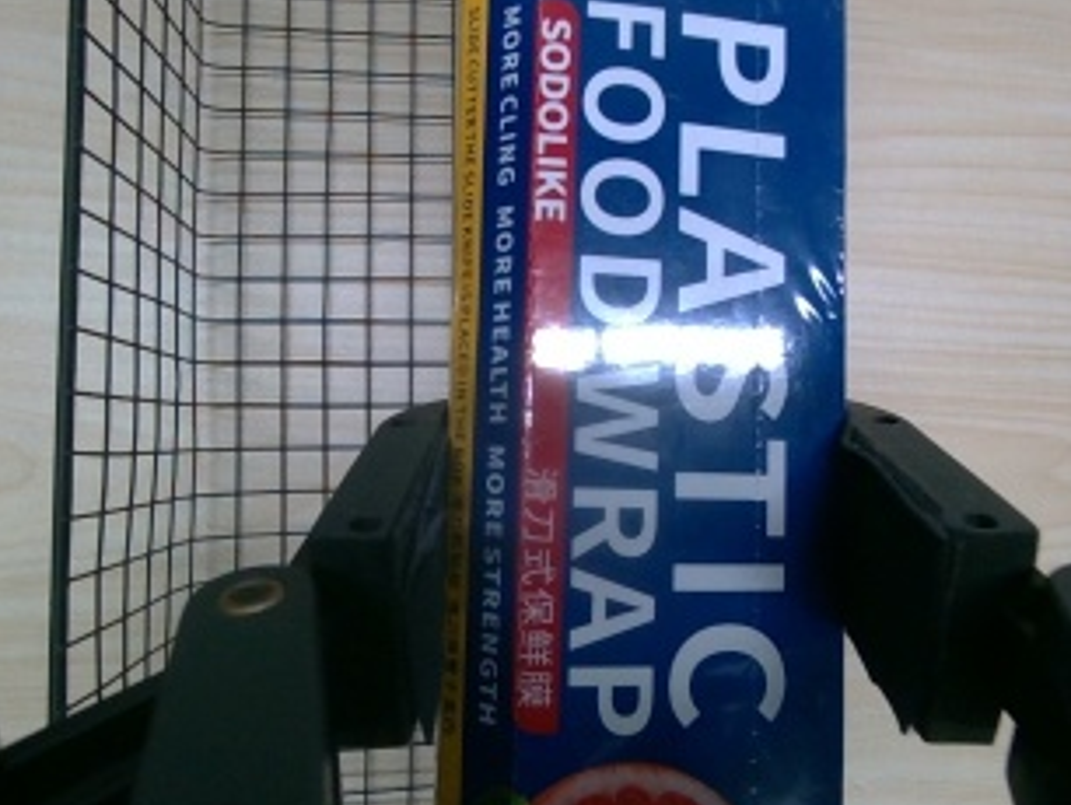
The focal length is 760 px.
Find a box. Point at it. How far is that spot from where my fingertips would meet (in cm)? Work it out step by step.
Where the fingertips would meet: at (625, 460), depth ≈ 11.4 cm
Box: at (645, 687), depth ≈ 8.6 cm
Forward = object depth - fingertip depth = 8.6 - 11.4 = -2.8 cm
Right of the fingertips ≈ 0.0 cm
Down from the fingertips ≈ 2.4 cm
Straight-line distance = √(forward² + right² + down²) = √((-2.8)² + 0.0² + 2.4²) = 3.7 cm
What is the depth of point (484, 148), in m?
0.091
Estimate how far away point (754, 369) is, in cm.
9.3
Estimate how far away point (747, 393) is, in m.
0.092
